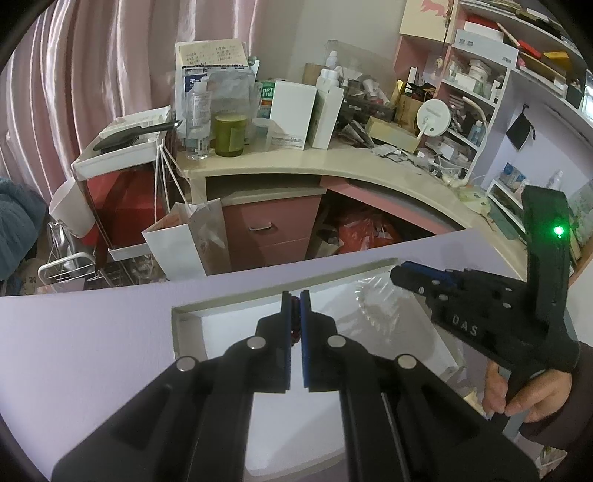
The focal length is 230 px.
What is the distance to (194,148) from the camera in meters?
0.461

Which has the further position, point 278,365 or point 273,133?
point 273,133

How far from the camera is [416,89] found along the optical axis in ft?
2.442

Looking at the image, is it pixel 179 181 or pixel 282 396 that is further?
pixel 179 181

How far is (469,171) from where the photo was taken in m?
0.653

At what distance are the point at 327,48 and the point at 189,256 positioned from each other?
0.905 metres

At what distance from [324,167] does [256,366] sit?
0.557 meters

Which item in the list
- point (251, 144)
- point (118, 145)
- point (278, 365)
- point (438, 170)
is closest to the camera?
point (278, 365)

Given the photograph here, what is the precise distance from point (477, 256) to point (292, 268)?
0.435 meters

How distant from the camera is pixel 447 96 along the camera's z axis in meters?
0.671

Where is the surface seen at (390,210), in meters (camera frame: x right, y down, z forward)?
(0.280, -0.094, 0.629)

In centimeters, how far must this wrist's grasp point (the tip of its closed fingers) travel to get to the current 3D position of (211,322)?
14.0

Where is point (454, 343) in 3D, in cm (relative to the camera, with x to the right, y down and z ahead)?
(21.6, 13.9, 23.2)

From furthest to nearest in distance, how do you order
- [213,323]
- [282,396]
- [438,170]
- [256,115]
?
1. [438,170]
2. [256,115]
3. [213,323]
4. [282,396]

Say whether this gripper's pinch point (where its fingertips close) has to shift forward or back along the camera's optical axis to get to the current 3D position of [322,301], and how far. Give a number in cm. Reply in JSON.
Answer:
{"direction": "forward", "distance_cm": 13.4}

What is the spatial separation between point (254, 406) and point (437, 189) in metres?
0.766

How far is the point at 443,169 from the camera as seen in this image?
72.5cm

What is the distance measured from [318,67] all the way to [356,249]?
2.543ft

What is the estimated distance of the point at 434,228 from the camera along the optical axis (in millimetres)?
605

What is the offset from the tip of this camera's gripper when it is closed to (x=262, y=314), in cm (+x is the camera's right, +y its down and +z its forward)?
(-3.7, 4.5, 11.0)

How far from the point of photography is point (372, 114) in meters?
0.799

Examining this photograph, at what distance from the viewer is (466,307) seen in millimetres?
104

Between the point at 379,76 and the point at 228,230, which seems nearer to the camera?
the point at 228,230

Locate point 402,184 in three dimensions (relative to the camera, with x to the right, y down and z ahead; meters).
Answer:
(0.312, -0.170, 0.598)

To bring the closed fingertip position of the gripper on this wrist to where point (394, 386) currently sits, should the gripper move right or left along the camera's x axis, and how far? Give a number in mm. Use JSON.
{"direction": "right", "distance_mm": 34}

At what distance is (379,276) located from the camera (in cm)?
30.5

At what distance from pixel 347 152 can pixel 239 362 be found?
2.342 ft
